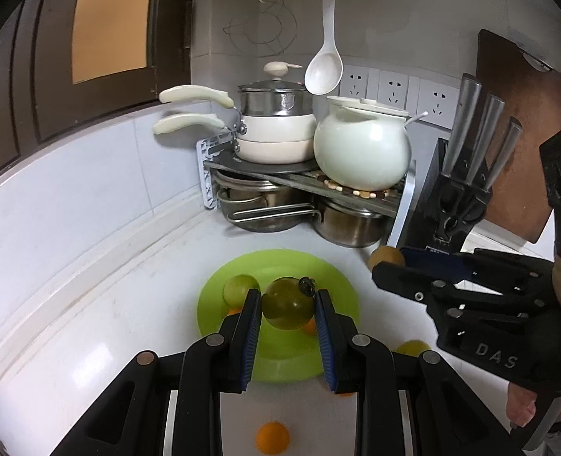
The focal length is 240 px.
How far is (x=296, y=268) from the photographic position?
374 millimetres

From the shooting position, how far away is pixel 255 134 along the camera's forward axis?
38.6 cm

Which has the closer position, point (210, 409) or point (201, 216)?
point (210, 409)

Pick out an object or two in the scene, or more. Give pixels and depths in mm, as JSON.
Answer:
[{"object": "dark green tomato", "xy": [287, 304], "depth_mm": 109}, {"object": "white counter", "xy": [118, 294], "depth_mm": 322}, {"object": "white round pot", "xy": [361, 152], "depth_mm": 291}, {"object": "pot rack", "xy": [310, 179], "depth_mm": 378}, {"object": "green plate", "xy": [331, 282], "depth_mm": 344}, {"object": "pale green fruit", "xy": [239, 288], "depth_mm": 291}]

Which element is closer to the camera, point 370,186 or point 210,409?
point 210,409

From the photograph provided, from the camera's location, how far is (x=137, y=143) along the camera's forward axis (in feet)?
1.139

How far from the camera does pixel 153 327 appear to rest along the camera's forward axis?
282mm

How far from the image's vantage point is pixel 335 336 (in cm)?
8.2

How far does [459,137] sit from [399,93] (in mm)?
244

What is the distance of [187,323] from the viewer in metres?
0.295

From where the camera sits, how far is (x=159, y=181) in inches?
16.55

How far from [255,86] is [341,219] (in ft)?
0.929

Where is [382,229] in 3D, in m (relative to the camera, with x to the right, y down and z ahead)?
(0.196, 0.002, 0.427)

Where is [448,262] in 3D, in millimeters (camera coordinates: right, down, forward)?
(112, 22, 128)

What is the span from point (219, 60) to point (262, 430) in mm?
612

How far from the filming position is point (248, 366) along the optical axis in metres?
0.076

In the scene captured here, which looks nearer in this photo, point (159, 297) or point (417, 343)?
point (417, 343)

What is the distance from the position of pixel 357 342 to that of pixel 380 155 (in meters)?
0.275
